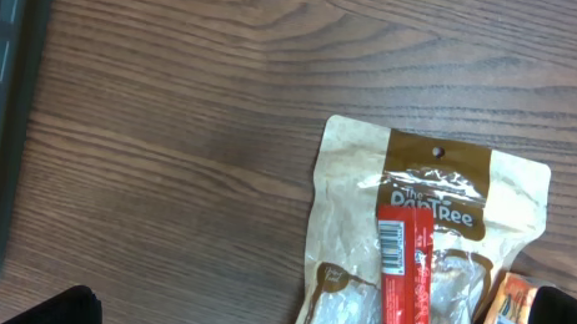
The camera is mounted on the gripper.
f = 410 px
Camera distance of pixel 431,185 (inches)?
10.1 in
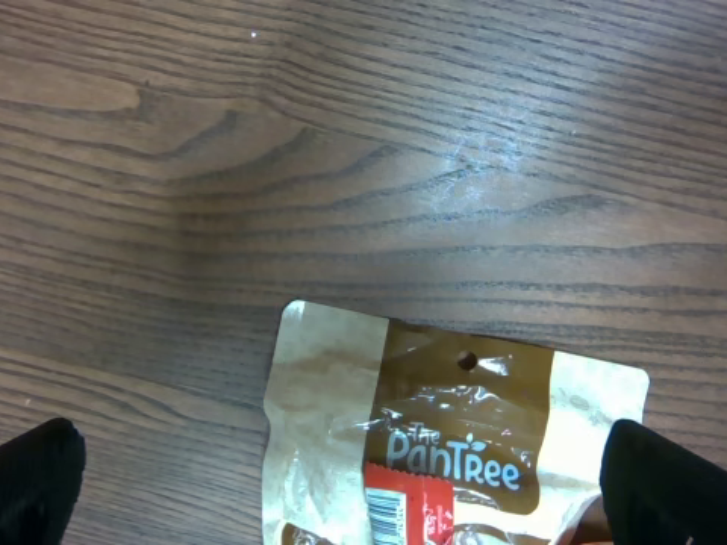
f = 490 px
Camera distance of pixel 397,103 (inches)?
7.4 in
